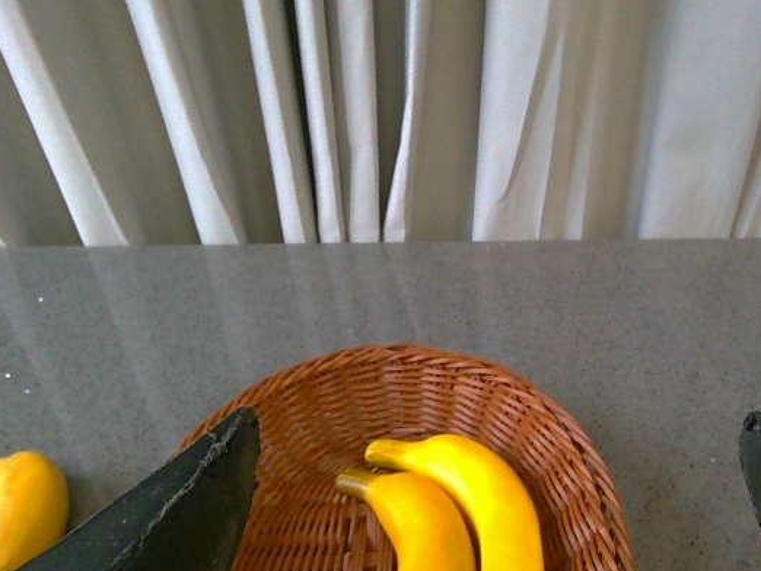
- the apple basket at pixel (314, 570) alignment move from the tool axis (meters): left by 0.082; down by 0.212
- the apple basket offset from the fingertips along pointing direction (meters): 0.118
- tool tip to the banana at pixel (470, 471) along axis (meters): 0.152
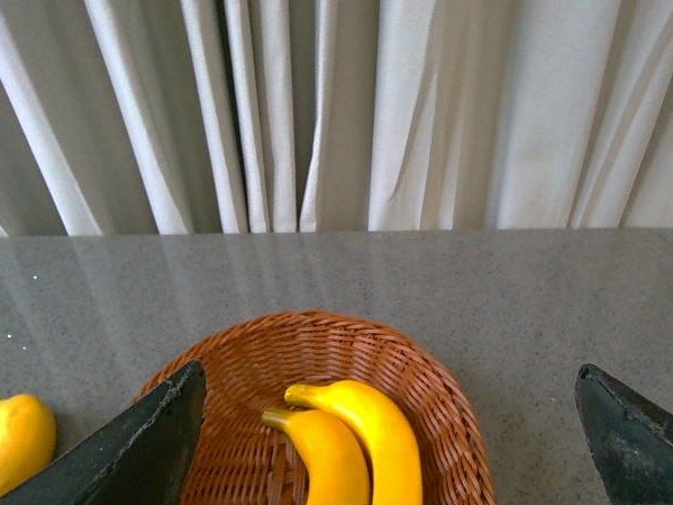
- the apple basket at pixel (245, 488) alignment move from the tool axis (meters): left by 0.084; down by 0.213
- the banana at pixel (384, 433) offset from the fingertips along pointing direction (meters): 0.130
- tool tip to the apple basket along axis (meters): 0.117
